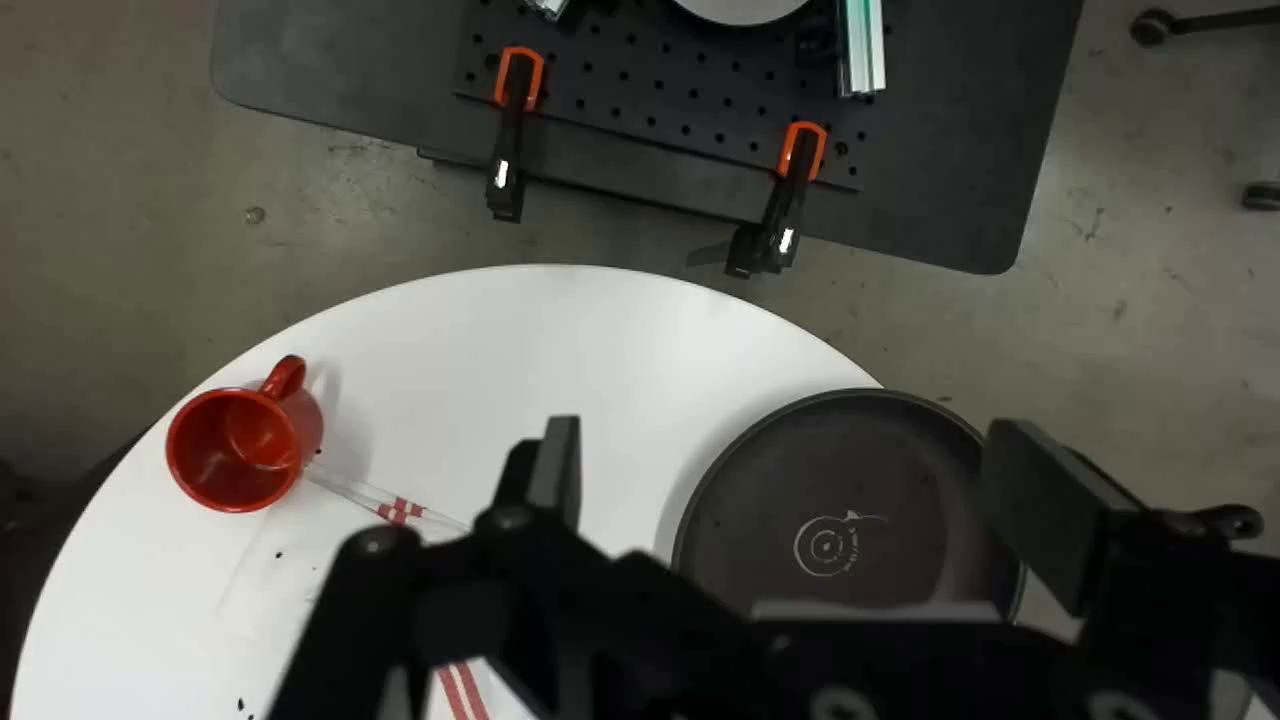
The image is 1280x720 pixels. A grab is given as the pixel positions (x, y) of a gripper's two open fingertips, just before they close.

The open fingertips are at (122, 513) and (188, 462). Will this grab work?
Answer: No

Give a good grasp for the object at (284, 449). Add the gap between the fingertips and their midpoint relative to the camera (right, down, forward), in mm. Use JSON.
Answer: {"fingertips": [[254, 375], [304, 490]], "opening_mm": 90, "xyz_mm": [-260, 52, 530]}

